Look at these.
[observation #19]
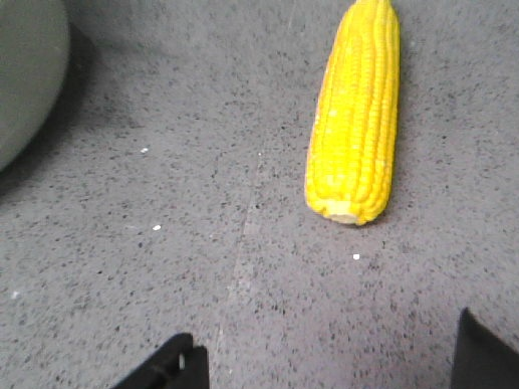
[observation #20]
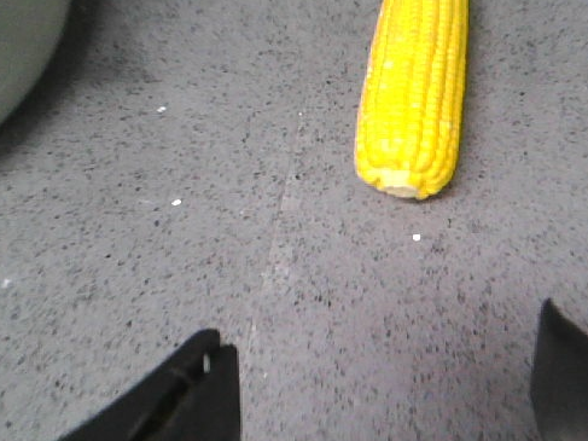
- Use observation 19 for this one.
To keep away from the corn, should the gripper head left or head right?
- left
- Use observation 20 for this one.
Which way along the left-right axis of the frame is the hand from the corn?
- left
